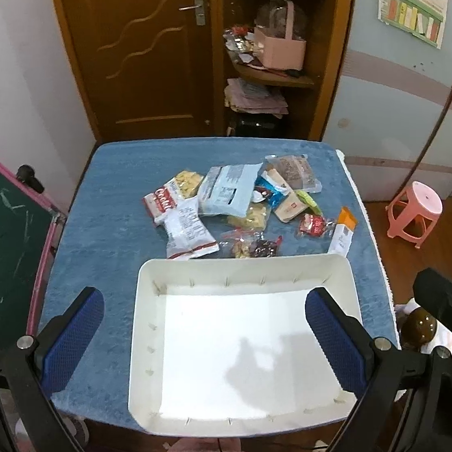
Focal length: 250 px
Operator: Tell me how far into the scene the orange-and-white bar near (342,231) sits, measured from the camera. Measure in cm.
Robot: 42.6 centimetres
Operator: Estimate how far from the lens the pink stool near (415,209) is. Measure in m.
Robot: 0.978 metres
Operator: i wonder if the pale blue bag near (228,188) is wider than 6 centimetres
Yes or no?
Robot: Yes
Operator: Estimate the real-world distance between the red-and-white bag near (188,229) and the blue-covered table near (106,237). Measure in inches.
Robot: 7.1 inches
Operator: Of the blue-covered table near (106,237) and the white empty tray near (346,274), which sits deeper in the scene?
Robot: The blue-covered table
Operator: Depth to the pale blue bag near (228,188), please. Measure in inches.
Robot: 18.6 inches
